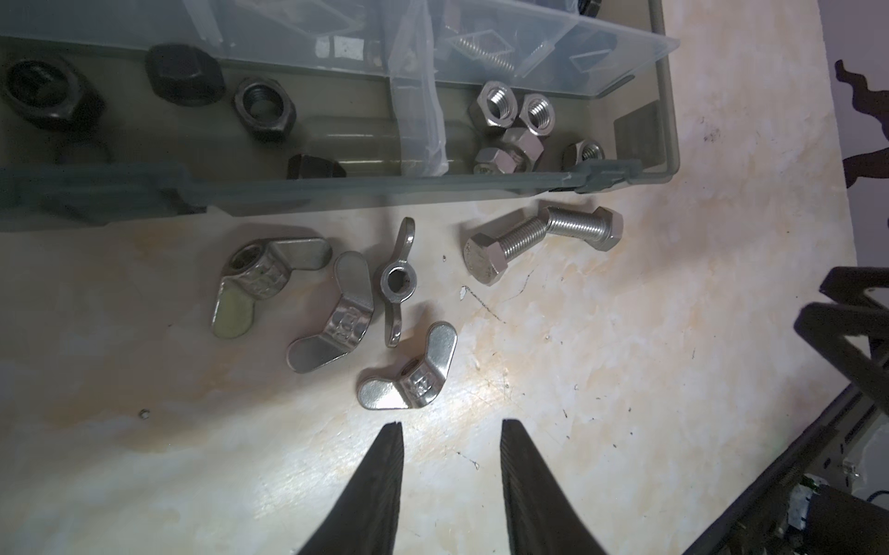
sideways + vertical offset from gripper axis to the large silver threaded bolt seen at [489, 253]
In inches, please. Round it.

Right by 1 inch and up by 1 inch.

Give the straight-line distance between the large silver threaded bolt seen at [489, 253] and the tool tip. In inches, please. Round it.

About 3 inches.

